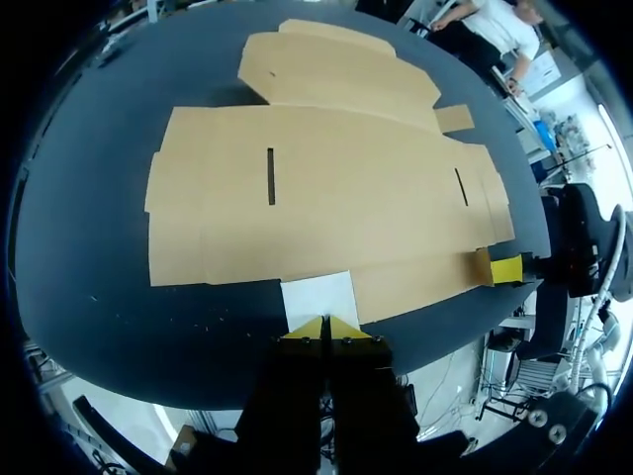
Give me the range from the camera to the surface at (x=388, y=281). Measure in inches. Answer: The surface at (x=388, y=281) is at a depth of 5.7 inches.
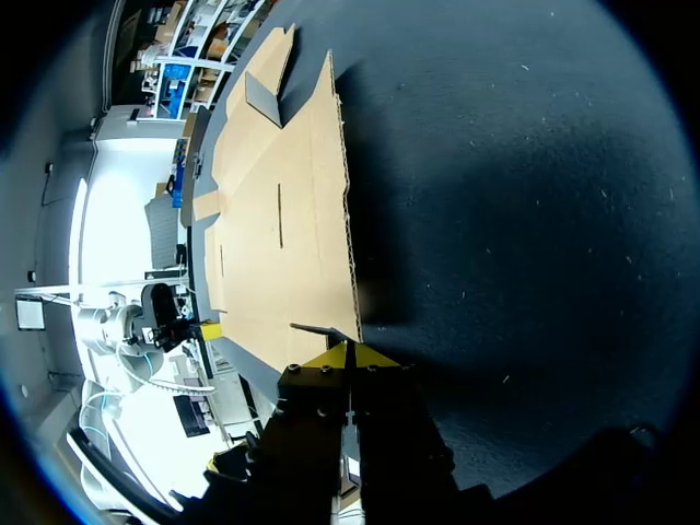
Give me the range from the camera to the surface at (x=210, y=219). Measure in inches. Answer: The surface at (x=210, y=219) is at a depth of 14.3 inches.
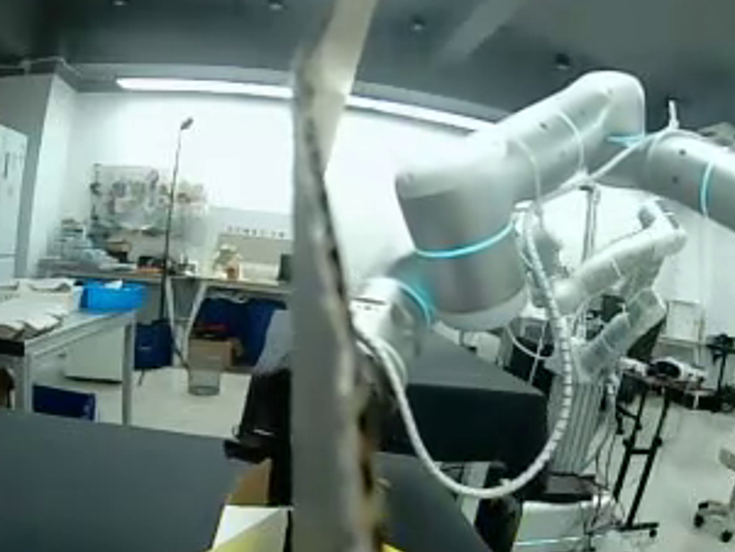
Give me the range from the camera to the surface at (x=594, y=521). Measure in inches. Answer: The surface at (x=594, y=521) is at a depth of 61.2 inches.
